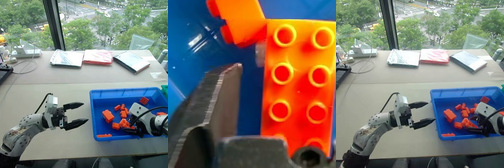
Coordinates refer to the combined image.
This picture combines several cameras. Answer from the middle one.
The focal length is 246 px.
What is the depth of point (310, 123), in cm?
10.4
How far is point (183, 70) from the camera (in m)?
0.136
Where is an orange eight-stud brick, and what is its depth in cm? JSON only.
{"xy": [300, 80], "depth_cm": 10.5}
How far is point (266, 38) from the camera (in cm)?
10.6
